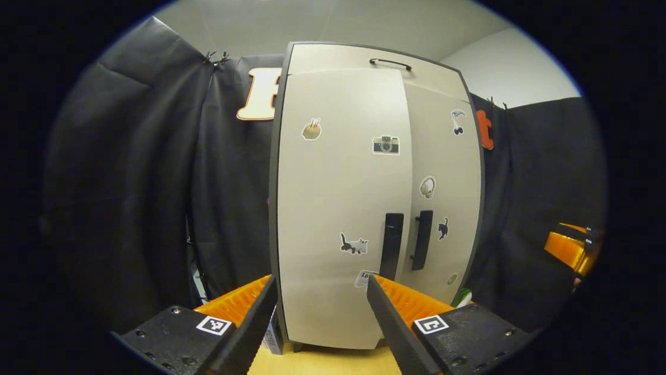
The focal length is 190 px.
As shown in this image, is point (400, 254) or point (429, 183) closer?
point (400, 254)

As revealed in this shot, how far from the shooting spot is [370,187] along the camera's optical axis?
1.091 feet

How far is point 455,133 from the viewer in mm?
378

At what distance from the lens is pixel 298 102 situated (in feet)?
1.12

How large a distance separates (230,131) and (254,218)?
40.7 cm

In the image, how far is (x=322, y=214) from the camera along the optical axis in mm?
337

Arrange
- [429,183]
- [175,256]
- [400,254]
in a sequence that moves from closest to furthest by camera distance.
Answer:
[400,254]
[429,183]
[175,256]

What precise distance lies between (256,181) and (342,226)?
1.577 feet

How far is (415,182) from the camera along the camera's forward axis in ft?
1.21

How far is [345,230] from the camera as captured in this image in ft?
1.10

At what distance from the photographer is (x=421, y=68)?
1.303ft

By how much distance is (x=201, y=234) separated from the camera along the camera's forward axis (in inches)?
23.53

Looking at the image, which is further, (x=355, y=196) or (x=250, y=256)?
(x=250, y=256)

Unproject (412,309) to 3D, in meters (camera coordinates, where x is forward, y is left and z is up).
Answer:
(0.083, -0.048, -0.080)

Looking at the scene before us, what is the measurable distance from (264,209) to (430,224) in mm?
580

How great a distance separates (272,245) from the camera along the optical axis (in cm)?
34.2

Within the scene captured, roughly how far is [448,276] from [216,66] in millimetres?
1315

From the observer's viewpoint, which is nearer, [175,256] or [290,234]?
[290,234]

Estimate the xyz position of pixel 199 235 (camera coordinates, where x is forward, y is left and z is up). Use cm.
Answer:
(59.2, 52.1, -20.9)

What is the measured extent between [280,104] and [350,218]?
0.30 metres

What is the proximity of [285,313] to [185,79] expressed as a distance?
0.93 metres

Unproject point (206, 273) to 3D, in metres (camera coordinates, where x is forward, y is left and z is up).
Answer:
(0.591, 0.528, -0.407)

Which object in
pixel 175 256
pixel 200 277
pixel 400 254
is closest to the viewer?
pixel 400 254
